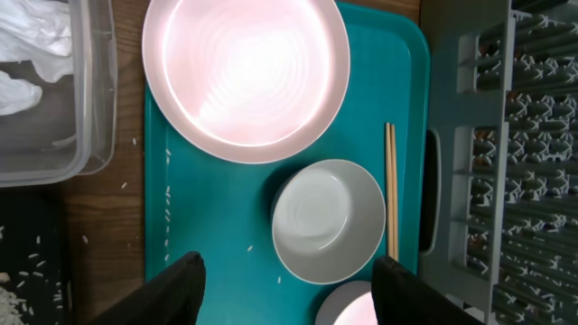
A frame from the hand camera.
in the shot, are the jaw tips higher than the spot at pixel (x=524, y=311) yes
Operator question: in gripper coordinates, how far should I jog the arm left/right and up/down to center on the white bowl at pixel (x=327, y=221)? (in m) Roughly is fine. right: 0.04 metres, down: 0.13 metres
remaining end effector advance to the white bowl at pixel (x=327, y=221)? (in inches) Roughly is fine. 8 inches
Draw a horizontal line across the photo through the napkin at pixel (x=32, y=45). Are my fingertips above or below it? below
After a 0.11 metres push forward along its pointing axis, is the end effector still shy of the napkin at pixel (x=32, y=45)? yes
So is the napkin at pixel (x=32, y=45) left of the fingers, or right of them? left
